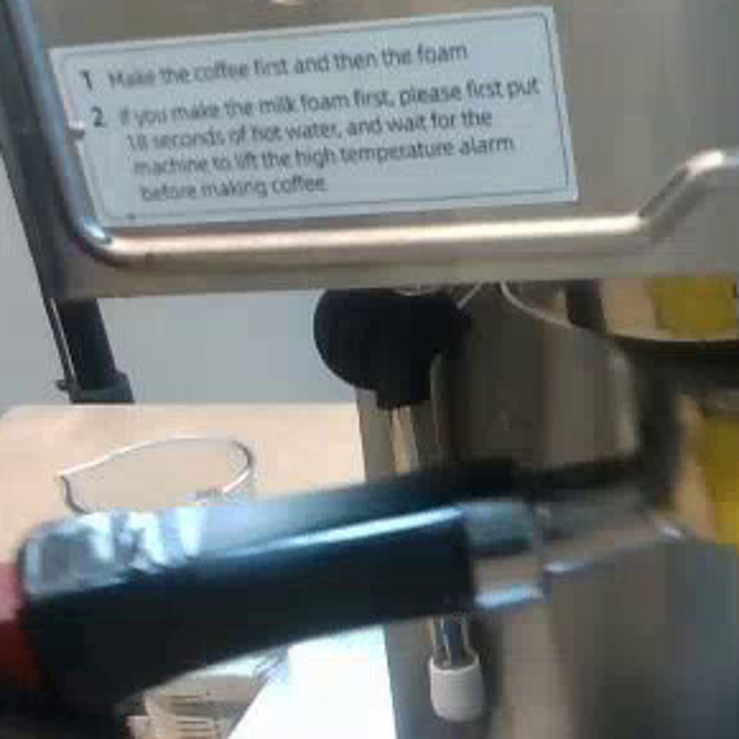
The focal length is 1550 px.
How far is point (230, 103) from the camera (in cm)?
21.1
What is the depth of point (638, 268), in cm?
21.3
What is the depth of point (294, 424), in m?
0.769
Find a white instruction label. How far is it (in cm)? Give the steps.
Position in the image: (434, 110)
Edges: (77, 145), (564, 103)
Apparent span = sqrt((564 - 77)^2 + (145 - 103)^2) = 489 px
True span ≈ 6.9 cm
Depth = focal length * true span / apparent span = 1550 * 6.9 / 489 = 21.9 cm
